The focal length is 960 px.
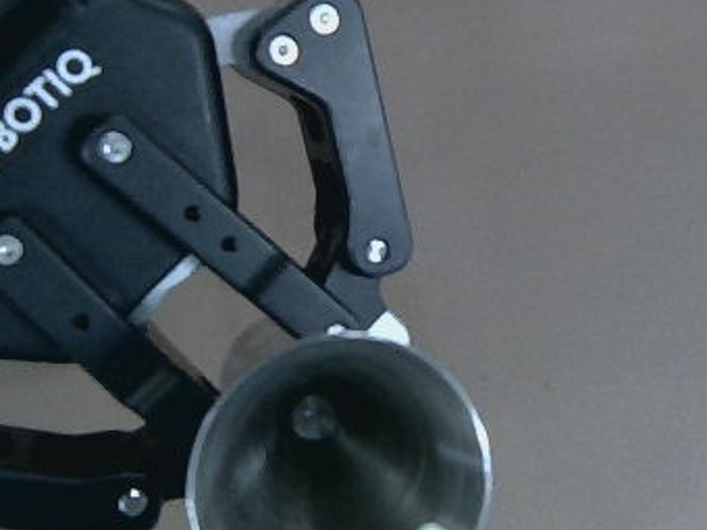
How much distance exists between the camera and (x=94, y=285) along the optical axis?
0.169 metres

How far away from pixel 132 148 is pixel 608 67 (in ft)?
0.934

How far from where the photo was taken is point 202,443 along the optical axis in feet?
0.493

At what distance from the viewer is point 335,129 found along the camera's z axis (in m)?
0.178

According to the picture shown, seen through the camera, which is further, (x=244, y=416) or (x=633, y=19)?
(x=633, y=19)

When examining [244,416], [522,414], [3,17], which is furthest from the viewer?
[522,414]

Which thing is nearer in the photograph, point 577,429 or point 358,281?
point 358,281

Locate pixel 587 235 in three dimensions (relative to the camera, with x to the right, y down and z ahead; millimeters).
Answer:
(97, -12, 392)

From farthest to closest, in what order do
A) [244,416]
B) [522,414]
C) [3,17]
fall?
1. [522,414]
2. [244,416]
3. [3,17]

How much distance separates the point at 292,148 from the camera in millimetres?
388

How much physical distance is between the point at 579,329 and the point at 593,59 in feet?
0.377

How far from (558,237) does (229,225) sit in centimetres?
24.6

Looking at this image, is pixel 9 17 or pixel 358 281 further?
pixel 358 281

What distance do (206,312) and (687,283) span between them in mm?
197

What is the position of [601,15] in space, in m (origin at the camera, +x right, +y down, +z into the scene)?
(0.106, -0.107, 0.401)

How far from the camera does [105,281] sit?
6.68 inches

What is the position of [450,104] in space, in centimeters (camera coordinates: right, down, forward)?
(4.0, -6.6, 39.4)

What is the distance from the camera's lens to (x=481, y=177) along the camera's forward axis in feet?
1.285

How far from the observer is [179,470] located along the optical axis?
179mm

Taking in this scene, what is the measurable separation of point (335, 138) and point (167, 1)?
38 mm

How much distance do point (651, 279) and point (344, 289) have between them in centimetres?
24.3

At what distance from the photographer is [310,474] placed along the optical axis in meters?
0.191

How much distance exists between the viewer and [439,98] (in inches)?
15.50
